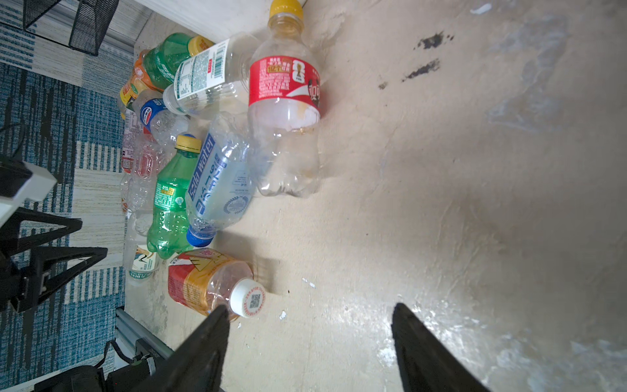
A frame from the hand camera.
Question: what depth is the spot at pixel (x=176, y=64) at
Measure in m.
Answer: Depth: 0.307 m.

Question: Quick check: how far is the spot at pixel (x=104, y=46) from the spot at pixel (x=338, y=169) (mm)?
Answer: Best guess: 861 mm.

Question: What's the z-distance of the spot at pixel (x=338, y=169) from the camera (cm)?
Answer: I'd say 19.2 cm.

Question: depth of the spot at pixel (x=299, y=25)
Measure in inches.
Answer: 7.6 in from the camera.

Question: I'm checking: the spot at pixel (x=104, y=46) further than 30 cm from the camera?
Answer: yes

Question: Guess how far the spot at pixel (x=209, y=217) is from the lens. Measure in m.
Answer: Around 0.239 m.

